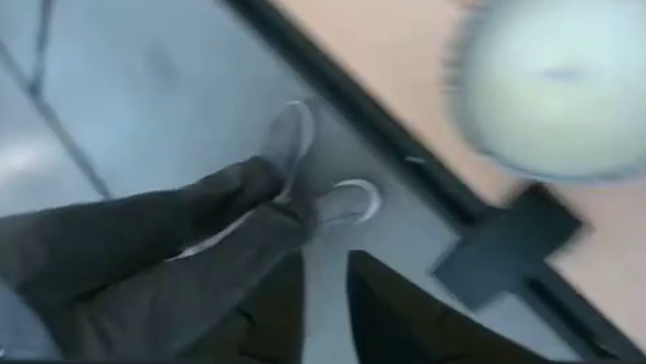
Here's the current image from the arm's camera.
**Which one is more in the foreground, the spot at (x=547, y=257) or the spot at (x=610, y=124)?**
spot at (x=610, y=124)

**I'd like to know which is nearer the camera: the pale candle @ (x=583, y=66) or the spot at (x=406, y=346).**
spot at (x=406, y=346)

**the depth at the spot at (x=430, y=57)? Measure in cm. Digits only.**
17.0

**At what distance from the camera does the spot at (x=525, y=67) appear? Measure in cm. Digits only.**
12.7

